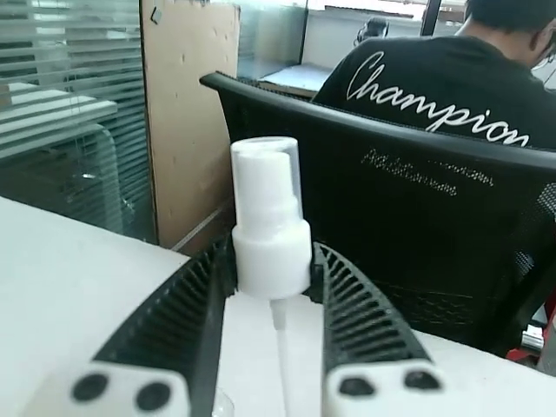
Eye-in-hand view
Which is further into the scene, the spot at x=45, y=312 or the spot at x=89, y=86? Probably the spot at x=89, y=86.
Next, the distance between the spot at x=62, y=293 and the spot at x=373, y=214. Around 37.1 cm, point to point.
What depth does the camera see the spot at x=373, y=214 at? It's 49.7 cm away.
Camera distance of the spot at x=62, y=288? I'd say 43.3 cm.
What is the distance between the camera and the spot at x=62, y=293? About 42.7 cm from the camera.
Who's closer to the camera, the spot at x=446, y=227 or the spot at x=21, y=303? The spot at x=21, y=303, I think.
